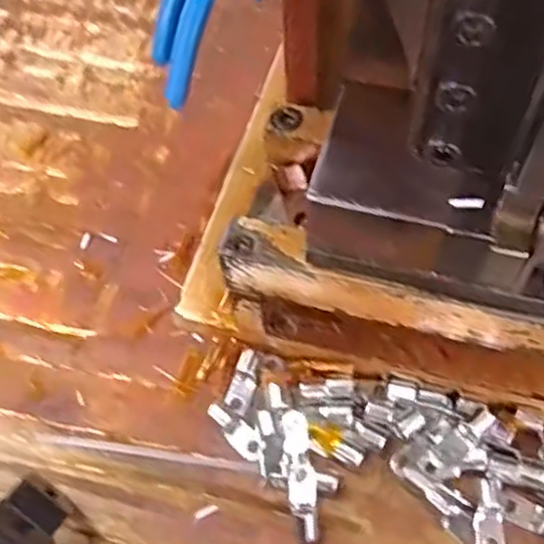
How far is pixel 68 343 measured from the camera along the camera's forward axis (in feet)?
1.165

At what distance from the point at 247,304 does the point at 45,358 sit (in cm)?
11.5

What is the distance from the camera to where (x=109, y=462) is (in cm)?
32.3

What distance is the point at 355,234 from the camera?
0.251 meters

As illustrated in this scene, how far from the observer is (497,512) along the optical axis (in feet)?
0.973

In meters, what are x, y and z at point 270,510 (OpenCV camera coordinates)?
(0.000, 0.106, 0.305)

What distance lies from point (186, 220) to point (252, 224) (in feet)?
0.361

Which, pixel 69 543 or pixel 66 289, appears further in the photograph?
pixel 66 289

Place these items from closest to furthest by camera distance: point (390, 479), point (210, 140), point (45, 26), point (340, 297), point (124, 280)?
1. point (340, 297)
2. point (390, 479)
3. point (124, 280)
4. point (210, 140)
5. point (45, 26)

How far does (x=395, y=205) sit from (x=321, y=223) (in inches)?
1.15

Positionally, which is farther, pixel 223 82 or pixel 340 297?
pixel 223 82

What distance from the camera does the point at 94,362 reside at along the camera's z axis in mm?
349

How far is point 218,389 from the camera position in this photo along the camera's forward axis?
1.092 feet

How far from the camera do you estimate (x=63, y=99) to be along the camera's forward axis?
440 mm

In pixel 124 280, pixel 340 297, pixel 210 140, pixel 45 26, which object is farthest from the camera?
pixel 45 26

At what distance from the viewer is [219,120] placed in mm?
418

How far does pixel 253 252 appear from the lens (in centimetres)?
27.5

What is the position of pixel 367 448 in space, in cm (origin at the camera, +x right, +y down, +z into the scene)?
(4.4, 8.1, 31.3)

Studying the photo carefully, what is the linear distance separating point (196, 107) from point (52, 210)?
10.6cm

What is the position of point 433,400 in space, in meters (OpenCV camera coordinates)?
(0.075, 0.059, 0.316)

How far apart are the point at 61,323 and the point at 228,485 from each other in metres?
0.124

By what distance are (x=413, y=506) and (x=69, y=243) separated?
0.226 metres

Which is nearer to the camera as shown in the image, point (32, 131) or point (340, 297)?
point (340, 297)
